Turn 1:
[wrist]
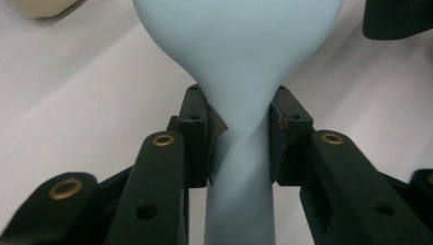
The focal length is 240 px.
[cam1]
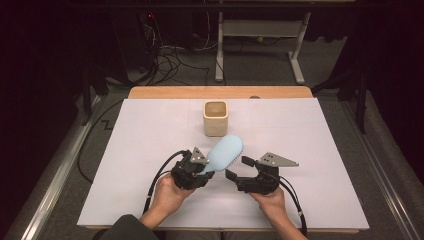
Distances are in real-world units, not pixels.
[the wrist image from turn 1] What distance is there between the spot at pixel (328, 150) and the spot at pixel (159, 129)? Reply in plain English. Roughly 11.8 cm.
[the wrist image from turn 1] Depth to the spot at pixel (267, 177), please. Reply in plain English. Approximately 9.5 cm.
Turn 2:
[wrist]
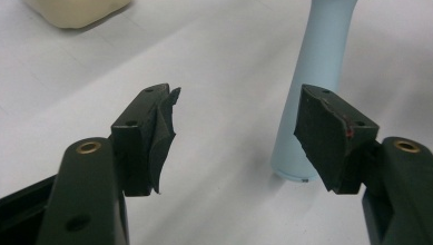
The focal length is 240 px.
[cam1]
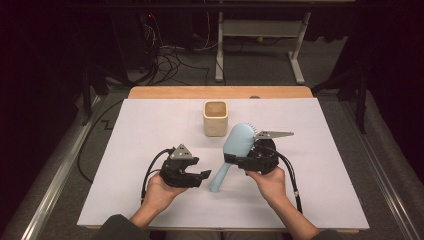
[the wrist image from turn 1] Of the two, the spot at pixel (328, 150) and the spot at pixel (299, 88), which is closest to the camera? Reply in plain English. The spot at pixel (328, 150) is closer to the camera.
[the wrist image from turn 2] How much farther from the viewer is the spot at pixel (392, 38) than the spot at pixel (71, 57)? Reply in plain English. That's about 6.4 cm.
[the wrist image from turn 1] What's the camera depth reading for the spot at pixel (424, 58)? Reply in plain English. Roughly 18.3 cm.
